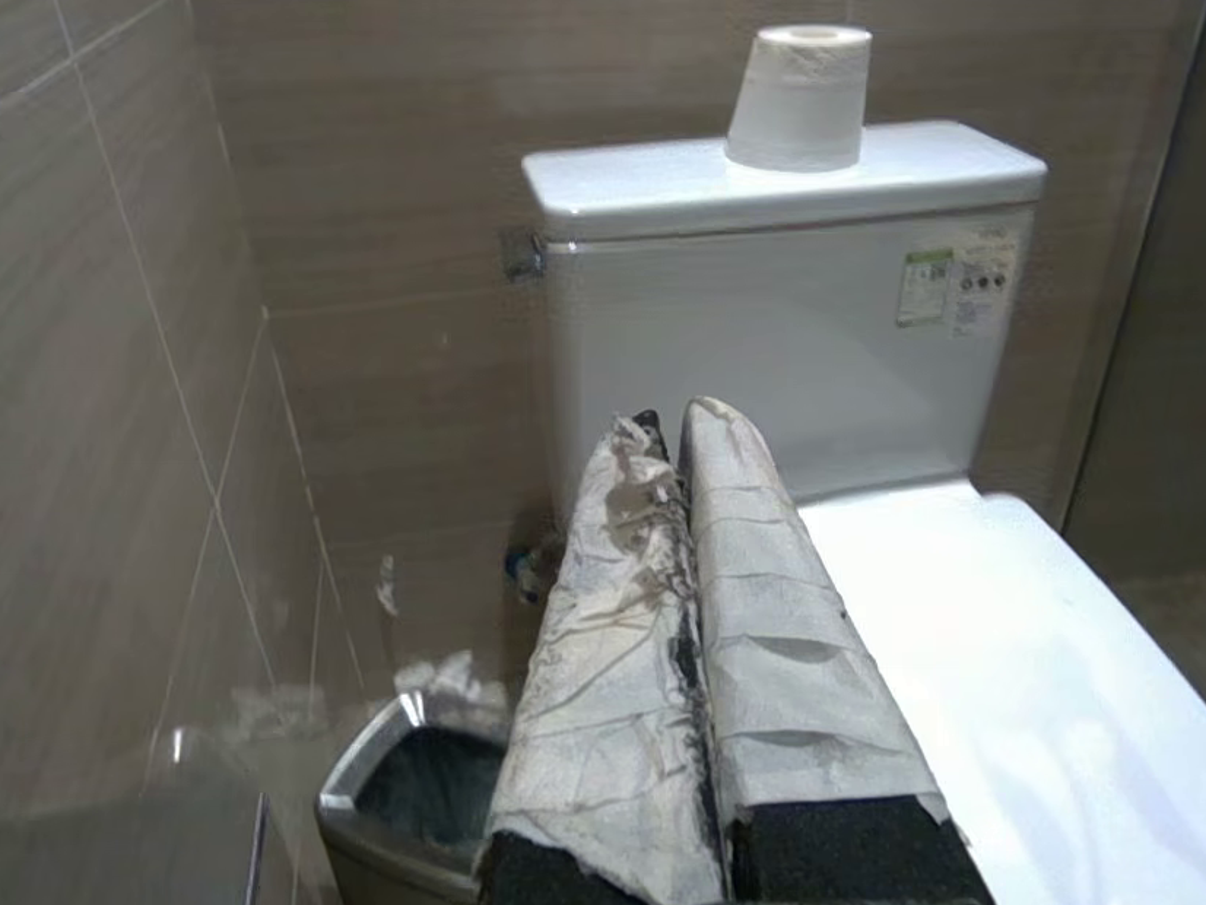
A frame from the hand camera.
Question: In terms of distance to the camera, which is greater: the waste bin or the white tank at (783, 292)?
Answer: the waste bin

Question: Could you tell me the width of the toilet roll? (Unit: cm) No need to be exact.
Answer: 10 cm

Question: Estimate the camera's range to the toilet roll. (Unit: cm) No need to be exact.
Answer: 77 cm

